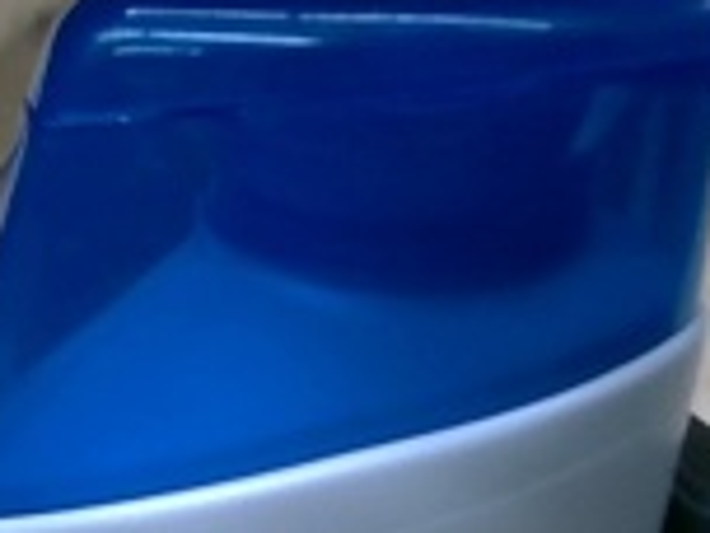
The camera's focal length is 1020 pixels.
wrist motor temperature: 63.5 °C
Q1. What's the camera depth reading for the point at x=119, y=128? Measure in m. Number only.
A1. 0.065

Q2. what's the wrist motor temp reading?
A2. 63.5 °C

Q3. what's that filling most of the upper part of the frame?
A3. A see-through blue cover or container

Q4. is the point at x=539, y=357 further away than 0.1 m from cam
Reply YES or NO.
A4. NO

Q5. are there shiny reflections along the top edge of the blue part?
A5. Yes, there are bright streaks of light along it.

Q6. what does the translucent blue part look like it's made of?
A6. Glossy plastic, by the look of it

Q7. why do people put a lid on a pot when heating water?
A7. It keeps the heat in so the water boils sooner.

